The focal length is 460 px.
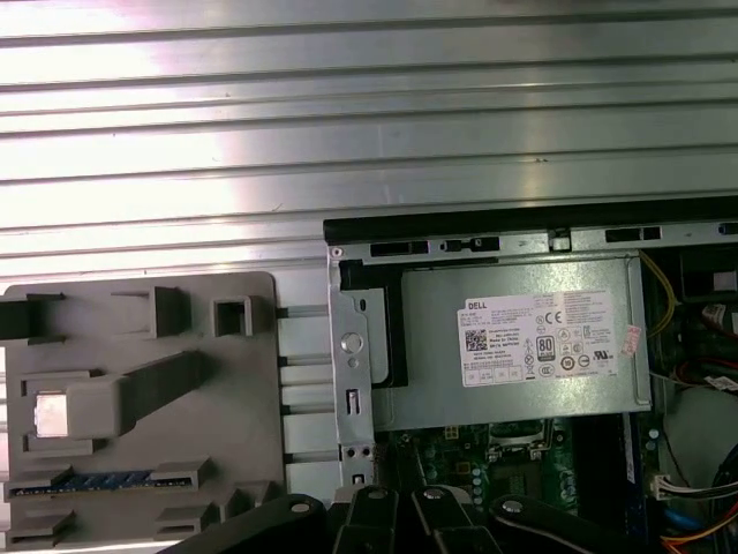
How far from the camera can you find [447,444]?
359 mm

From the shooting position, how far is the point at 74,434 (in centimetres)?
22.9

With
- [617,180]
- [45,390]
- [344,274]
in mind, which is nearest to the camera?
[344,274]

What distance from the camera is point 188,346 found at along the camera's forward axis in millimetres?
371

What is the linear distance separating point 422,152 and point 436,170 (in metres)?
0.019

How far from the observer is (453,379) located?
0.222 m

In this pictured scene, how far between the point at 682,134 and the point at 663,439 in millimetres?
260

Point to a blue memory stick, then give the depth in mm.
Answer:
[108, 478], 354 mm

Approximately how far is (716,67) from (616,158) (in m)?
0.121

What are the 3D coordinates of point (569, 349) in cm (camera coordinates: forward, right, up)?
(22.3, 9.8, -3.3)

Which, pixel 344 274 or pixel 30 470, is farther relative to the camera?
pixel 30 470

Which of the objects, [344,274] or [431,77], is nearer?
[344,274]

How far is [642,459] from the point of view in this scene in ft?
1.161

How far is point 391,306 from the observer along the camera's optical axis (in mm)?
210

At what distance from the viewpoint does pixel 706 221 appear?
0.217 metres

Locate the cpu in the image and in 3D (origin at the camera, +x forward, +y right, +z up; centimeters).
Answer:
(49, 412), at (35.2, -25.0, -10.2)

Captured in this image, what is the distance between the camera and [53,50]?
1.255 feet

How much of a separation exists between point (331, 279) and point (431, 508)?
0.122 m

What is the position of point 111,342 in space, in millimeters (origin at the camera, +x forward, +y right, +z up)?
(368, -210, -49)
